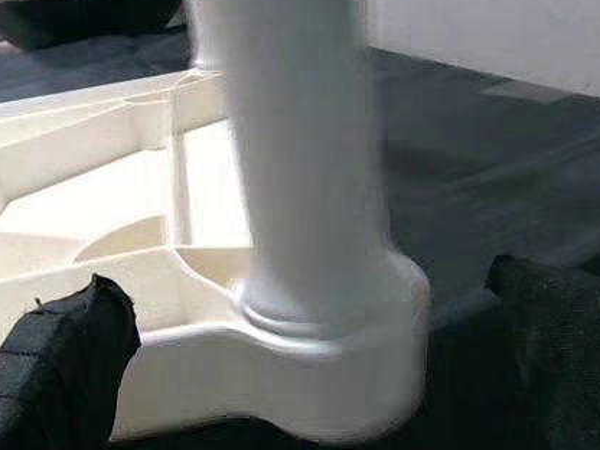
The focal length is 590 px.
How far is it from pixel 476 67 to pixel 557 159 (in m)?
0.26

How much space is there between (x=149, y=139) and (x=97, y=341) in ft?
1.04

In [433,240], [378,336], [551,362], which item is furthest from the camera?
[433,240]

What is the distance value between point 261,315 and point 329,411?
3.4 centimetres

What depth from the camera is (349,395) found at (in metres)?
0.17

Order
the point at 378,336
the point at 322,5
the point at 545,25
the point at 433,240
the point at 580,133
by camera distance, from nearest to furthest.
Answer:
the point at 322,5
the point at 378,336
the point at 433,240
the point at 580,133
the point at 545,25

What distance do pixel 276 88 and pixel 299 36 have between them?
12mm

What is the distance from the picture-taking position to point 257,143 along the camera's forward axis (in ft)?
0.46

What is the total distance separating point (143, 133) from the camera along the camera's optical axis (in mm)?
384

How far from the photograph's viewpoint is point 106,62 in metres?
0.72

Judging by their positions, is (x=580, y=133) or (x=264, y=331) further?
(x=580, y=133)

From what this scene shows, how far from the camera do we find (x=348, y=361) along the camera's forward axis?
161 millimetres

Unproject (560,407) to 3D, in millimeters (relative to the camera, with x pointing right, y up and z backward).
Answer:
(37, -26, -84)

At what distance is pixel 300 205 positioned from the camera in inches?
5.74

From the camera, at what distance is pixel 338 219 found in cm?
14.9

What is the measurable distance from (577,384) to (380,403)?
9.7 centimetres

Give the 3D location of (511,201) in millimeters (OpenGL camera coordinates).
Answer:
(100, 11, -281)

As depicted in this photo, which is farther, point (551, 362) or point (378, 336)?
point (378, 336)

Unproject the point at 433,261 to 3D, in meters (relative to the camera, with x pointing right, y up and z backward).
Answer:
(0.054, -0.015, -0.241)

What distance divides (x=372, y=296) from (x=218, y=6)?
0.277 ft

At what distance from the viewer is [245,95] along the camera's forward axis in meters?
0.14

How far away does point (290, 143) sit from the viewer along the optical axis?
138 millimetres

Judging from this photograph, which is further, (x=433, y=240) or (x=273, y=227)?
(x=433, y=240)
